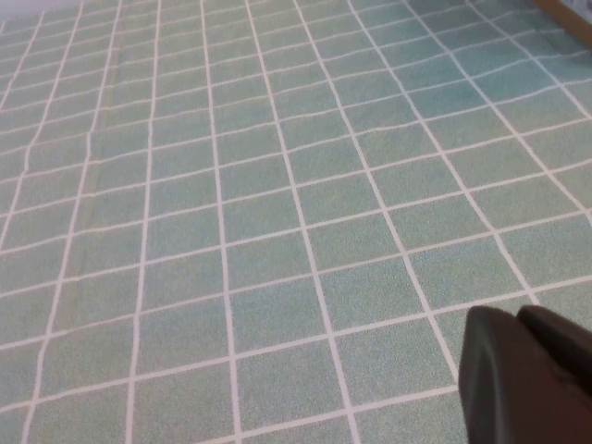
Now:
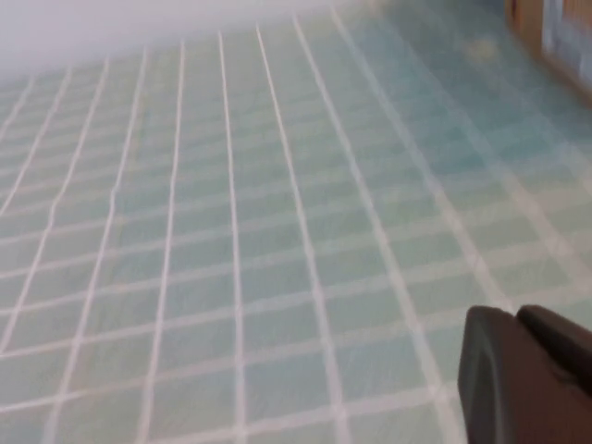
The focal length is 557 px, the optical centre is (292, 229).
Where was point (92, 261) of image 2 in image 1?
[70, 205]
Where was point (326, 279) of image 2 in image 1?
[312, 215]
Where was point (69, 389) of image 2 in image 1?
[50, 330]
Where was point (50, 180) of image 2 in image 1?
[24, 125]
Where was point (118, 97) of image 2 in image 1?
[93, 39]
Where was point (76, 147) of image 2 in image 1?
[50, 91]
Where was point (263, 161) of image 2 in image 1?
[245, 99]
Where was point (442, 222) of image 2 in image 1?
[430, 154]
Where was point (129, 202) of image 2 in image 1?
[107, 144]
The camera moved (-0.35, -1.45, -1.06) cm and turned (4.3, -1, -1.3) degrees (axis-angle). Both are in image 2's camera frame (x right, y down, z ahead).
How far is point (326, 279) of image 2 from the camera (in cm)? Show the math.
Same point in image 1: (312, 215)
Lens distortion: small
Without the rotation = (312, 215) rotated by (-4.3, 1, 1.3) degrees = (322, 257)
Disparity in y = 257 - 279 = -22 px
Pixels from centre = 257 - 229 = 28 px
Depth = (focal length * move down - pixels from centre * move ahead) / disparity = (557 * (-1.45) - 28 * (-1.06)) / (-22) = (-807.65 - (-29.68)) / (-22) = -777.97 / (-22) = 35.4 cm
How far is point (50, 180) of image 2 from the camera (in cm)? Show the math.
Same point in image 1: (24, 125)
Lens distortion: small
Without the rotation = (24, 125) rotated by (-4.3, 1, 1.3) degrees = (41, 163)
Disparity in y = 163 - 180 = -17 px
Pixels from centre = 163 - 229 = -66 px
Depth = (focal length * move down - pixels from centre * move ahead) / disparity = (557 * (-1.45) - (-66) * (-1.06)) / (-17) = (-807.65 - 69.96) / (-17) = -877.61 / (-17) = 51.6 cm
